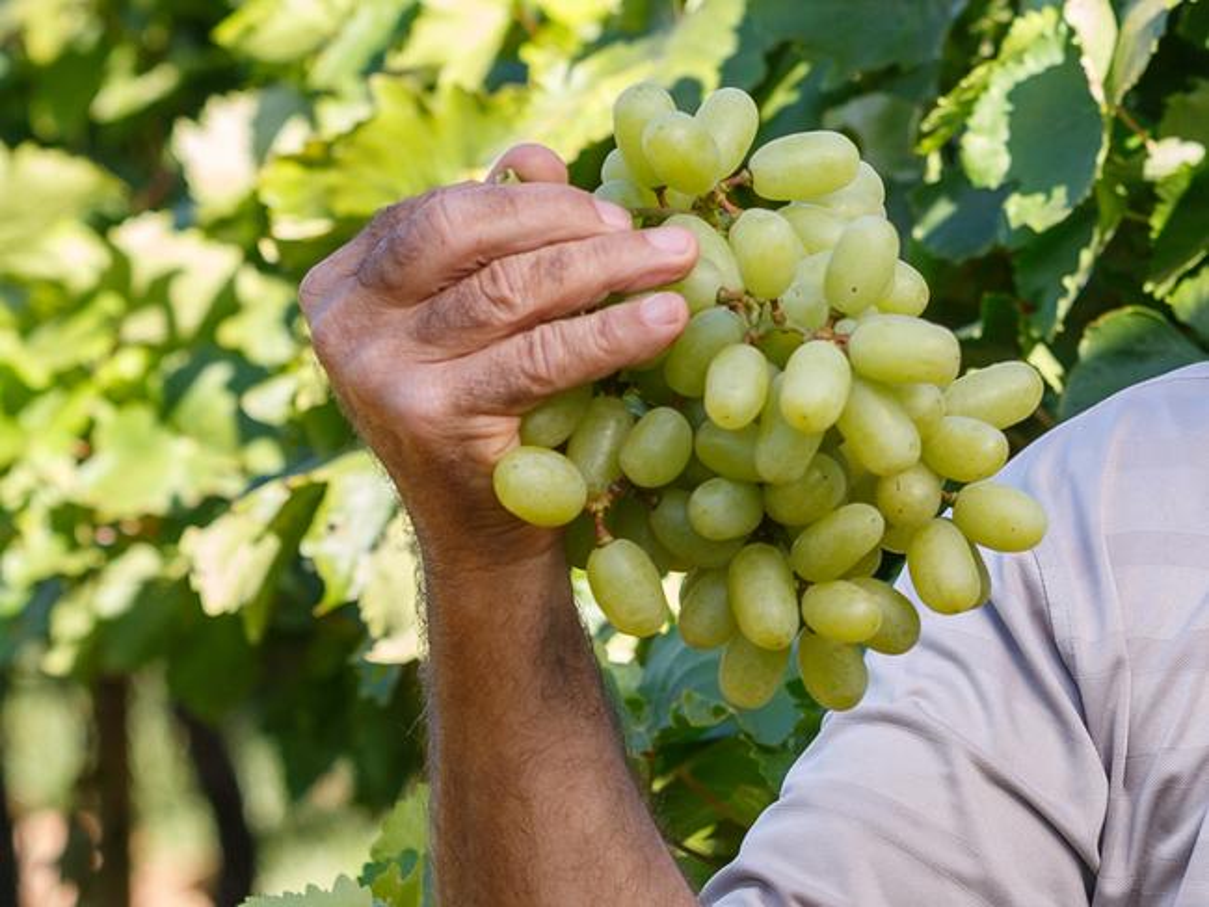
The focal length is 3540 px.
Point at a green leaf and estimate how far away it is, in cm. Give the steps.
Position in the image: (1124, 355)
Edges: (1059, 407), (1174, 329)
Apparent size = sqrt((1174 - 1059)^2 + (407 - 329)^2) = 139 px
True size ≈ 6.0 cm
Distance from the camera = focal length * true size / apparent size = 3540 * 6.0 / 139 = 152.8 cm
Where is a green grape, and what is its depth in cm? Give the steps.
Position in the image: (782, 443)
Edges: (772, 381), (787, 480)
Apparent size = sqrt((787 - 772)^2 + (480 - 381)^2) = 100 px
True size ≈ 2.9 cm
Distance from the camera = focal length * true size / apparent size = 3540 * 2.9 / 100 = 102.7 cm
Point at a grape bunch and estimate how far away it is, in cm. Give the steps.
Position in the image: (774, 419)
Edges: (724, 90), (836, 709)
Apparent size = sqrt((836 - 724)^2 + (709 - 90)^2) = 629 px
True size ≈ 18.9 cm
Distance from the camera = focal length * true size / apparent size = 3540 * 18.9 / 629 = 106.4 cm
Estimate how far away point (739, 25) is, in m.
1.76
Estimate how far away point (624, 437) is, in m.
1.06
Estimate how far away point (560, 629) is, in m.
1.13
